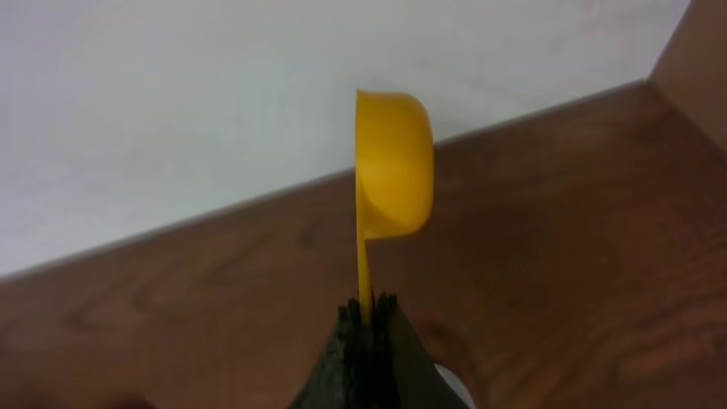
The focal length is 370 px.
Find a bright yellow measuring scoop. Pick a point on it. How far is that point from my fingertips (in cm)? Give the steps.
Where the fingertips would meet: at (359, 337), depth ≈ 9.5 cm
Bright yellow measuring scoop: at (394, 153), depth ≈ 10.9 cm
Forward = object depth - fingertip depth = 10.9 - 9.5 = 1.4 cm
Right of the fingertips ≈ 1.1 cm
Down from the fingertips ≈ -4.9 cm
Total distance = √(forward² + right² + down²) = √(1.4² + 1.1² + (-4.9)²) = 5.2 cm
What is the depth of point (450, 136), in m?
0.546
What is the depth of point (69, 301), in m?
0.509
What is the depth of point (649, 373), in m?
0.364
